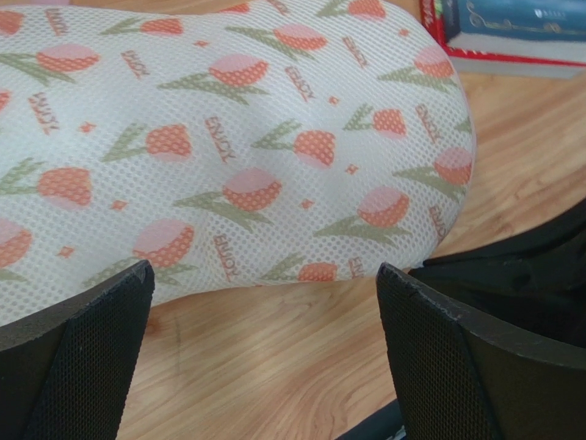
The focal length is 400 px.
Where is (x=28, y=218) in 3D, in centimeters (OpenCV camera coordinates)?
(-11.9, -0.1, 16.9)

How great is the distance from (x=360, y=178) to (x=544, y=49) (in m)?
0.19

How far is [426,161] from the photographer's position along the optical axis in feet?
0.75

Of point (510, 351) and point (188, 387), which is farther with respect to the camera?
point (188, 387)

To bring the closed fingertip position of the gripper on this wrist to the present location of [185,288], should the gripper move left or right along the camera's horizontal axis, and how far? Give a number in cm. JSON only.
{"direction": "left", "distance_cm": 4.3}

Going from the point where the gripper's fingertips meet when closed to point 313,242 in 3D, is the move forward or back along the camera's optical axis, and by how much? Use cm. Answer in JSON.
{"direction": "forward", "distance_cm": 5.8}

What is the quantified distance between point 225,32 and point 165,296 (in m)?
0.14

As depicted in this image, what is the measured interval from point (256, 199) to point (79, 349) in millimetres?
123

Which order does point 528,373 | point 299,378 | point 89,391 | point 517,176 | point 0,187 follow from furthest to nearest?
point 517,176, point 299,378, point 0,187, point 89,391, point 528,373

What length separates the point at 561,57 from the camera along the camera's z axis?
12.11 inches

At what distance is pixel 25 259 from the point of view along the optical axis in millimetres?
168

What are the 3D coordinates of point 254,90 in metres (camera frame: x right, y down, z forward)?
(-0.020, -0.066, 0.203)

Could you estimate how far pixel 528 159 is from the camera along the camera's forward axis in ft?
1.03

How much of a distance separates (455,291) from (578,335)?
62mm

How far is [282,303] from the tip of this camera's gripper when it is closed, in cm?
10.5

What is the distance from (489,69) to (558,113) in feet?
0.23

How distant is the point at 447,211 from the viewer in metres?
0.23

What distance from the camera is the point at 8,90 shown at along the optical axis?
6.80 inches

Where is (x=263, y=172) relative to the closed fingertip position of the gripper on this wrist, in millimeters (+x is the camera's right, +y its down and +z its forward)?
(-4, -45, 51)

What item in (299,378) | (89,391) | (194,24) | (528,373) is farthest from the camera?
(299,378)

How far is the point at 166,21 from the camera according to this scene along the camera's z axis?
8.21 inches

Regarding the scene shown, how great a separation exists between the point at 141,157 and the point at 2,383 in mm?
135

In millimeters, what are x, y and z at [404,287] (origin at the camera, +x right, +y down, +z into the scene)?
(34, 21, 123)

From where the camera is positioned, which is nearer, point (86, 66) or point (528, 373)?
point (528, 373)

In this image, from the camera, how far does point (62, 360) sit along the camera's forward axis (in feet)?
0.26

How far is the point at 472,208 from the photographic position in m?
0.29

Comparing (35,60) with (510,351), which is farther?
(35,60)
